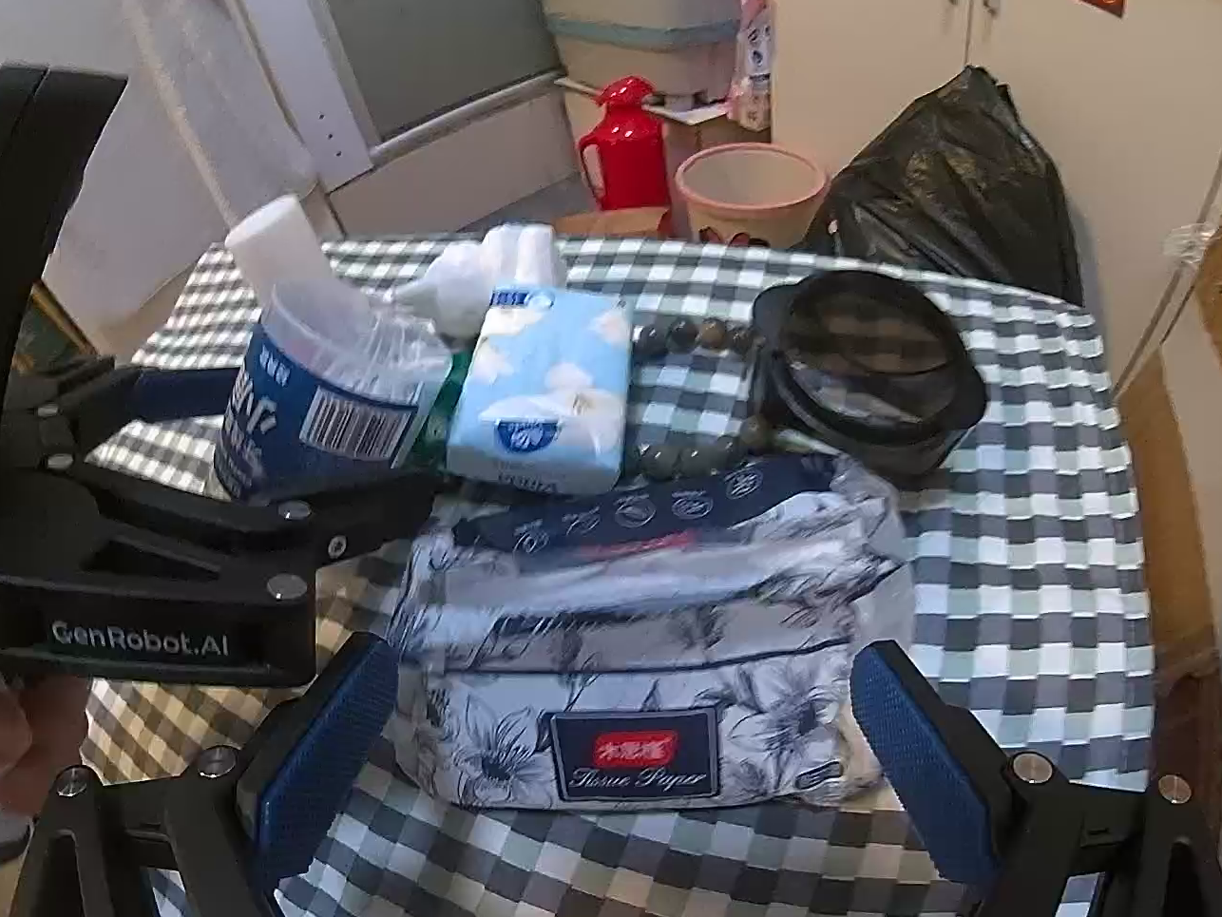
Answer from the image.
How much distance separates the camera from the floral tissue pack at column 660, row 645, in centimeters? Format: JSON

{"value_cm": 12.1}

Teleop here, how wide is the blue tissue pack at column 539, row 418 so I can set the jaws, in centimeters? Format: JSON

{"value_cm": 5.0}

